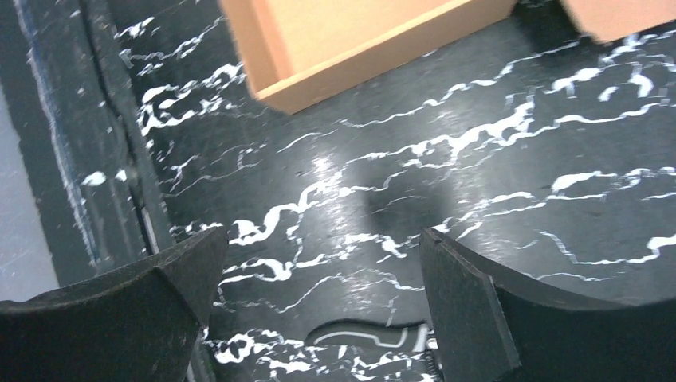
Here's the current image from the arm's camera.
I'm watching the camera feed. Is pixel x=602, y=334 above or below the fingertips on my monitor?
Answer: below
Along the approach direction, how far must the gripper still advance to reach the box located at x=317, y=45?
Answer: roughly 19.4 centimeters
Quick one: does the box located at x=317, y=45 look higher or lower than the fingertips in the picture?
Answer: higher
